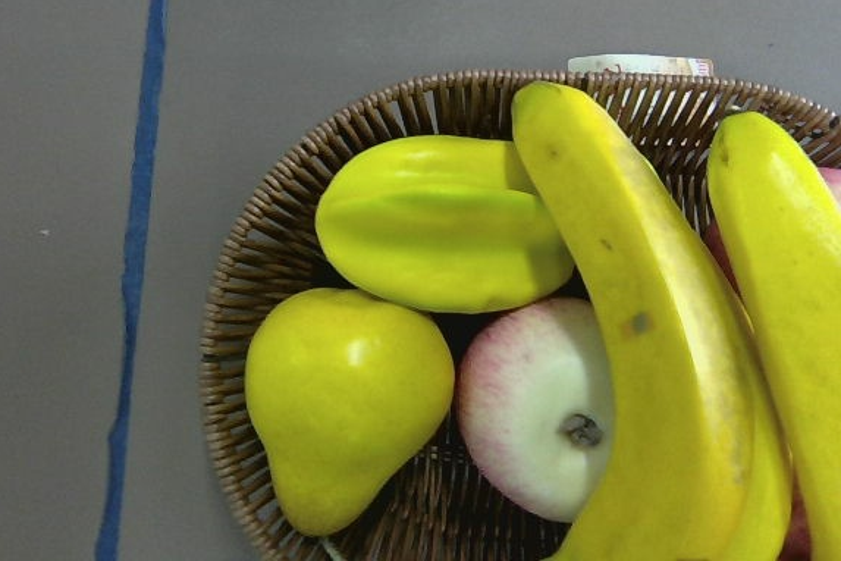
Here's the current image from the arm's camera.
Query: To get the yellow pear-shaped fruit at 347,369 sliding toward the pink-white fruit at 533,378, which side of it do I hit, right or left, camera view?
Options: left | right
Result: left
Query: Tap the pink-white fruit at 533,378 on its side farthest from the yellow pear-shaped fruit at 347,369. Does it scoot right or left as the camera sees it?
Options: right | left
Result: left
